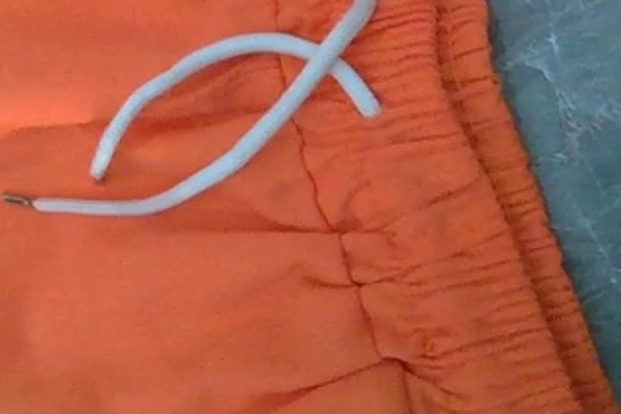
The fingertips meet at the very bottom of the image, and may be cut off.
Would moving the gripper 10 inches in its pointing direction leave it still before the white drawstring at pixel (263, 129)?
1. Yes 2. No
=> 2
